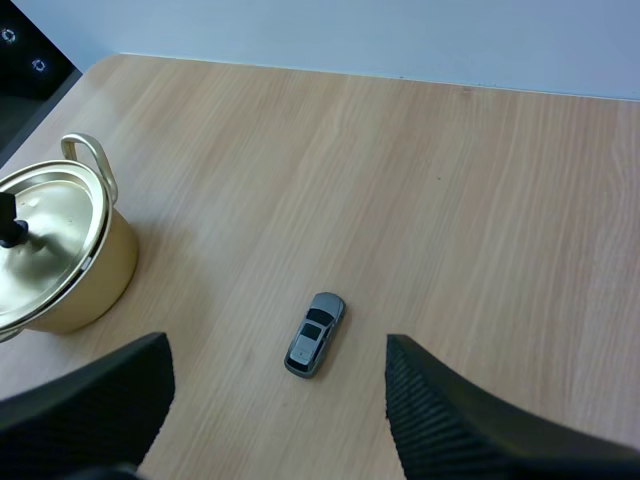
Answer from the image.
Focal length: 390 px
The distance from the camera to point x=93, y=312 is 35 cm.
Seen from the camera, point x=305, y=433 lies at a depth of 28 cm.
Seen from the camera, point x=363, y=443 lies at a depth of 27 cm.
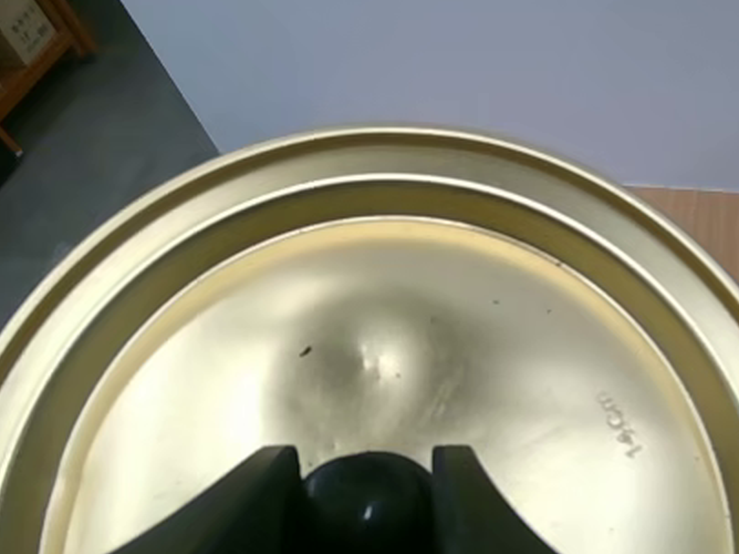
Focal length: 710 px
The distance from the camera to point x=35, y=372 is 16 cm.
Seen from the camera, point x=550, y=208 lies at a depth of 15 cm.
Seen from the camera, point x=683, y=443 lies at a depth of 14 cm.
